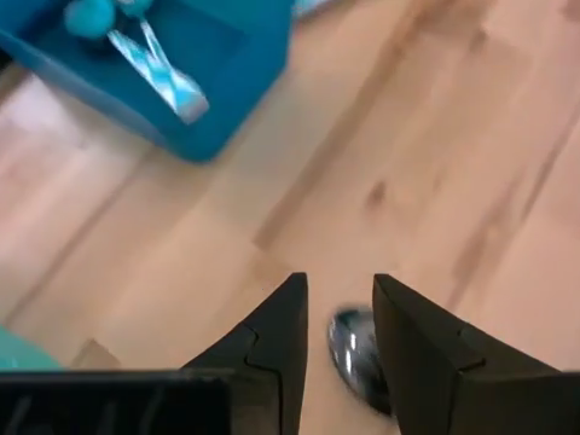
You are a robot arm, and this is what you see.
Q: Can you tell how far the spot at (199, 253) is from the camera?
(A) 0.802 metres (B) 0.436 metres (C) 0.237 metres
A: C
Q: Find the depth of the spot at (88, 342).
(A) 0.116 metres (B) 0.433 metres (C) 0.224 metres (D) 0.834 metres
A: C
Q: Can you estimate how far the spot at (470, 149) is from the spot at (199, 253)?
(A) 0.114 metres (B) 0.183 metres (C) 0.071 metres (D) 0.044 metres
A: B
Q: How far is the spot at (156, 160) from where the picture was taken?
(A) 0.144 metres (B) 0.260 metres (C) 0.080 metres
A: B
Q: Report the point-to-point distance between the spot at (482, 106) and the spot at (88, 342).
(A) 0.540 metres (B) 0.151 metres (C) 0.285 metres
A: C
Q: Work out how far the spot at (294, 27) is from the spot at (337, 250).
(A) 0.171 metres (B) 0.315 metres
A: A
Q: How far from the camera would you say the spot at (337, 250) is?
(A) 0.111 metres (B) 0.232 metres (C) 0.053 metres (D) 0.484 metres
A: B
Q: Estimate depth: the spot at (482, 106).
(A) 0.257 metres (B) 0.163 metres
A: A
